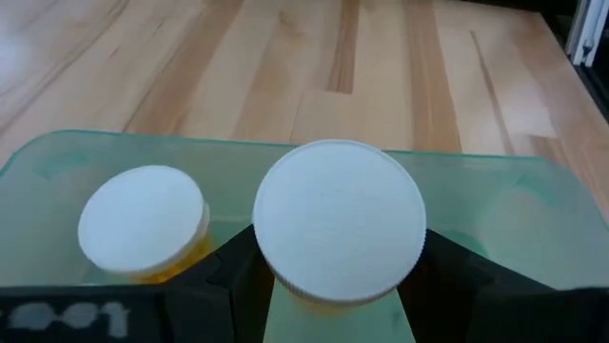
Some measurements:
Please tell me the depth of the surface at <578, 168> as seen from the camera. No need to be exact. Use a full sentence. The surface at <578, 168> appears at a camera distance of 24 centimeters.
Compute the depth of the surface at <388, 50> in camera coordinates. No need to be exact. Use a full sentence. From the look of it, the surface at <388, 50> is 32 centimeters from the camera.
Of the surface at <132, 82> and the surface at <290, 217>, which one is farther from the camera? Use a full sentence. Of the surface at <290, 217> and the surface at <132, 82>, the one sitting further away is the surface at <132, 82>.
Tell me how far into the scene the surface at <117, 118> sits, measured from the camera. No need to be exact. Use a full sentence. The surface at <117, 118> appears at a camera distance of 24 centimeters.
